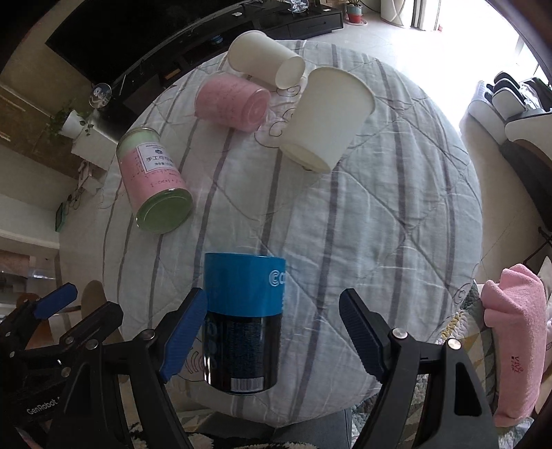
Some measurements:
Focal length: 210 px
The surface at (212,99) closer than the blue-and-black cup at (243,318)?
no

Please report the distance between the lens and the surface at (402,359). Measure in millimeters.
56

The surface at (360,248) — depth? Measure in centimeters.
18.0

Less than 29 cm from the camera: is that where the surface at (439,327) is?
yes

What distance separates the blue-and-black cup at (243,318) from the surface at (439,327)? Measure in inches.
7.4

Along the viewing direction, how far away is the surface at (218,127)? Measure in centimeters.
24.4

